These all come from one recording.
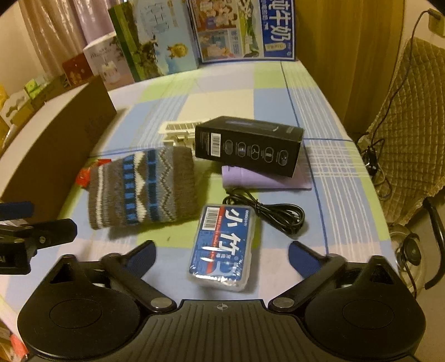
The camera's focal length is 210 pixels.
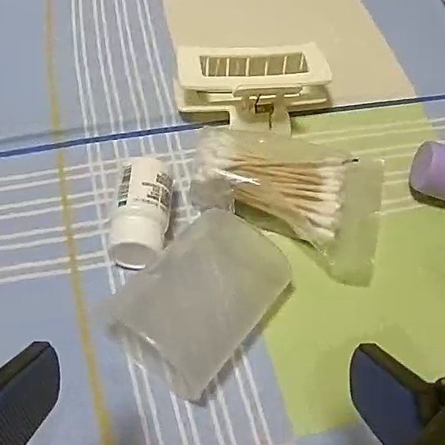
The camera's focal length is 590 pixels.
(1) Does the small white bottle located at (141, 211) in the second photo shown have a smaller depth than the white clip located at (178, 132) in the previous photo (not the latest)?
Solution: Yes.
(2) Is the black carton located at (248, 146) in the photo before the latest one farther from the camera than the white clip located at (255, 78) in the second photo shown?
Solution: No.
